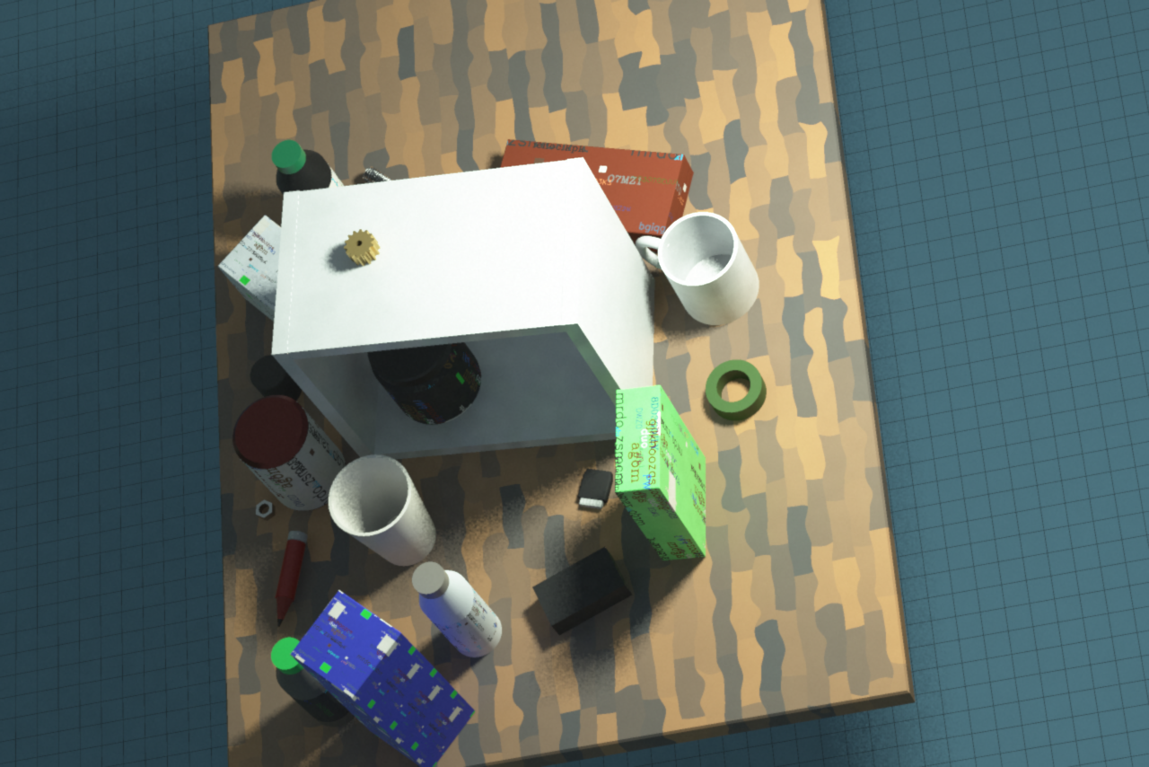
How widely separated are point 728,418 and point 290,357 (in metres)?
0.410

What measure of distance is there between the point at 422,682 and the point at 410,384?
0.297 metres

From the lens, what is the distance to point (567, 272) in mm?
2774

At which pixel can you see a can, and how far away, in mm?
[287, 452], 2935 mm

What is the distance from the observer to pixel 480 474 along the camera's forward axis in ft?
9.826

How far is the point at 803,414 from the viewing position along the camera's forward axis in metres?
2.926

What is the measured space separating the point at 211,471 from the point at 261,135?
36.96 inches

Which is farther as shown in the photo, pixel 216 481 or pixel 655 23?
pixel 216 481

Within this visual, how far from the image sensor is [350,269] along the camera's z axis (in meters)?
2.839

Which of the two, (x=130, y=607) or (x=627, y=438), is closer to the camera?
(x=627, y=438)

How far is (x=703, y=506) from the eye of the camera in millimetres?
2906

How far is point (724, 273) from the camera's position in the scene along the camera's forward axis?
2.915 meters

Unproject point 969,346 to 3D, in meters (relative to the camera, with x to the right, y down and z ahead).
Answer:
(0.473, -0.045, 3.853)

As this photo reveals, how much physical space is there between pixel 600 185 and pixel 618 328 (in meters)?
0.212

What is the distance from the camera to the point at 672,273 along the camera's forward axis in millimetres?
2975

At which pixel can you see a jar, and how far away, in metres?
(429, 380), 2.941 metres

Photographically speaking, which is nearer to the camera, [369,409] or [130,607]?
[369,409]

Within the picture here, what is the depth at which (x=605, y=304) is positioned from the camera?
2846 mm

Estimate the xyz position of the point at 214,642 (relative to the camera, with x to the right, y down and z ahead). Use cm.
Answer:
(-44.5, 32.0, 397.7)
